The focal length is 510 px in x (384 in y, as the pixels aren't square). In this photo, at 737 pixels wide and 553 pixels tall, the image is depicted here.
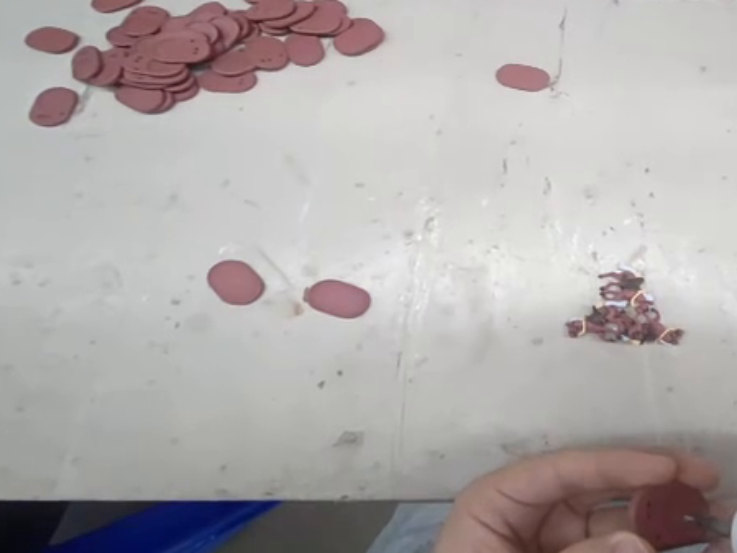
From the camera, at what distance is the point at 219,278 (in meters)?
0.35

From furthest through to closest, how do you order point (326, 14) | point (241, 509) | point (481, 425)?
point (241, 509), point (326, 14), point (481, 425)

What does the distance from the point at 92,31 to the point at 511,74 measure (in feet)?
0.92

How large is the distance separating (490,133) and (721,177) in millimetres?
148

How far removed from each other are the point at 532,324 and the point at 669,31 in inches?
10.65

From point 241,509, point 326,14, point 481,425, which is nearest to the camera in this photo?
point 481,425

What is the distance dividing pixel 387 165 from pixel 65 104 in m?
0.22

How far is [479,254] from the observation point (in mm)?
297

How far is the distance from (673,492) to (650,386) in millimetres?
94

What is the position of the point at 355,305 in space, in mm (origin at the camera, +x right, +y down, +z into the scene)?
(-5, 20, 316)

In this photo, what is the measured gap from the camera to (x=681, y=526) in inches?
6.77

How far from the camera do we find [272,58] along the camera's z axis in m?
0.36

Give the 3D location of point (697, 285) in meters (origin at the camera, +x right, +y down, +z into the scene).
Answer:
(0.174, 0.012, 0.251)

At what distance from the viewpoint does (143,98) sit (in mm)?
378

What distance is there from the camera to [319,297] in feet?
1.06

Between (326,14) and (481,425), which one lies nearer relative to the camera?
(481,425)

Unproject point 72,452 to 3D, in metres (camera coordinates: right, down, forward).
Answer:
(-0.135, 0.111, 0.362)

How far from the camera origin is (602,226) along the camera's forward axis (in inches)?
10.79

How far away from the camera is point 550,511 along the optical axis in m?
0.22

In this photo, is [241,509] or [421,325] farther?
[241,509]

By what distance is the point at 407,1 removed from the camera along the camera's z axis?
331 mm

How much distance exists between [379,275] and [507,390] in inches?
4.30

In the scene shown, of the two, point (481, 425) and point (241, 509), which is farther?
point (241, 509)
